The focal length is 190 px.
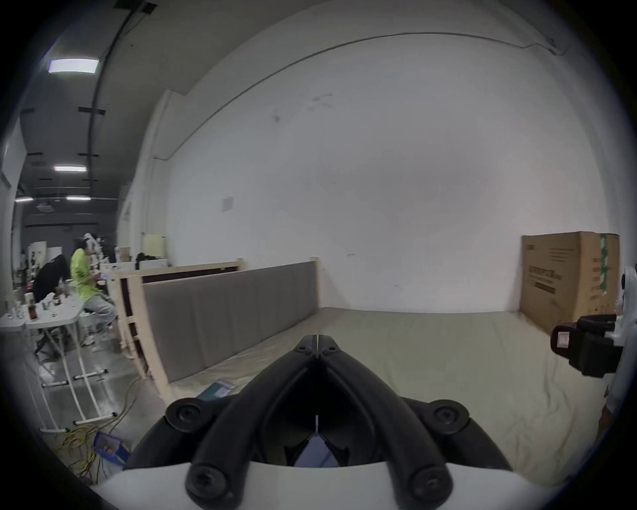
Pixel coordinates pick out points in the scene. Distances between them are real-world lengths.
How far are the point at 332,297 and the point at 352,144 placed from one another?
1.174 m

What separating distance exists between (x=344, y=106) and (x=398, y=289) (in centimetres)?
153.5

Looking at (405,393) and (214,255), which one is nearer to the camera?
(405,393)

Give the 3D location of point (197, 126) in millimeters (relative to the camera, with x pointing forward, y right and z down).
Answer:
(2302, -2100, -2249)

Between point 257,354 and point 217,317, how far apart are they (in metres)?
0.237

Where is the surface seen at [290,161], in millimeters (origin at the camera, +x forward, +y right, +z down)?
(1520, -254, -829)

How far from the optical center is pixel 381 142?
1.165 metres

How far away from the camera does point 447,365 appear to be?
1.658 feet

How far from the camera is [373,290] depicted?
1261mm

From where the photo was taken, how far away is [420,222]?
109.6 cm

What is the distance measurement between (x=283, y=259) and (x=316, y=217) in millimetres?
453

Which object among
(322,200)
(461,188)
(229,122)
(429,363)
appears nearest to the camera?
(429,363)

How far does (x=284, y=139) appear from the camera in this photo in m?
1.536

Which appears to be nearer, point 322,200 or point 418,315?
point 418,315

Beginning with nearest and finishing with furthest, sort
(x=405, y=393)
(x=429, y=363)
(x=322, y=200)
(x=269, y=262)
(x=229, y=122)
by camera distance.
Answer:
(x=405, y=393) < (x=429, y=363) < (x=322, y=200) < (x=269, y=262) < (x=229, y=122)

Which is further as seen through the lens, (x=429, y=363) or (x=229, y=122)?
(x=229, y=122)

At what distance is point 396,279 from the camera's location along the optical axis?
1185mm

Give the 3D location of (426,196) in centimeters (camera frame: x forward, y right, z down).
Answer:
(106.6, 70.3, -39.1)

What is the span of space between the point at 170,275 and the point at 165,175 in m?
3.546

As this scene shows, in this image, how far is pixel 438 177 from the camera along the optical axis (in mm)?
1014

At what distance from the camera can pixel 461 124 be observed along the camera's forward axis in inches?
34.02

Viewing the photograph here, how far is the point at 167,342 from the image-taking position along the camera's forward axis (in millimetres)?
443

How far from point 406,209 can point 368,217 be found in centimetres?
26.6
